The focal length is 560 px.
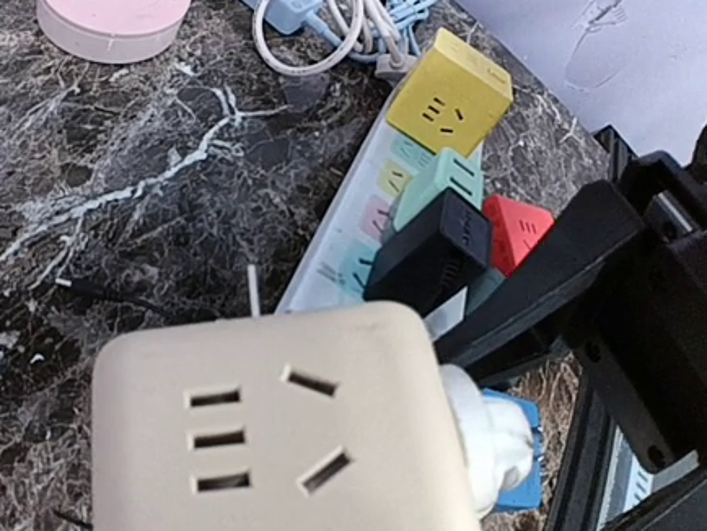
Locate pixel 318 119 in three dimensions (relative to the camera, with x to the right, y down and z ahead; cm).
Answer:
(-2.4, -10.3, 38.5)

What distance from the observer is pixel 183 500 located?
67 millimetres

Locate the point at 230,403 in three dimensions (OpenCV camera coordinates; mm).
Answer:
(-17, 20, 76)

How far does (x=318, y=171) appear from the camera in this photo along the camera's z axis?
1.187ft

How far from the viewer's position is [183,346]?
3.17 inches

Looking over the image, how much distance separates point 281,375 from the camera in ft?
0.261

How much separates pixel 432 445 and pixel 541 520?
1.071ft

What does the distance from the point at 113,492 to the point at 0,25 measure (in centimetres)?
33.0

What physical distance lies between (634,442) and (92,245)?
0.820 ft

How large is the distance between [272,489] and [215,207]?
254mm

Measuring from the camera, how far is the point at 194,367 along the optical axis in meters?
0.079

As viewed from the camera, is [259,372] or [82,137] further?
[82,137]

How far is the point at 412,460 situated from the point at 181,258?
0.761 feet

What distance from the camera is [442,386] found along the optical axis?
84 millimetres

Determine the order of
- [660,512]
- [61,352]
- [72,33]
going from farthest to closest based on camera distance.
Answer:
[72,33] → [61,352] → [660,512]

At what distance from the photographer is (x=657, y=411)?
146mm

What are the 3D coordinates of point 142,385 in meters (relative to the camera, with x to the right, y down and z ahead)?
(-0.031, 0.017, 0.076)

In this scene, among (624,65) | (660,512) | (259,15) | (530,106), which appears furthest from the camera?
(624,65)

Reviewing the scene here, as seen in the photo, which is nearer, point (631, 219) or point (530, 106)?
point (631, 219)

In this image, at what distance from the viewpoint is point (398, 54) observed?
393mm

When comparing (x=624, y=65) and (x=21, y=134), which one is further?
(x=624, y=65)

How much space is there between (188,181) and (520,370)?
21.6cm

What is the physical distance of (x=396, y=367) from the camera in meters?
0.082
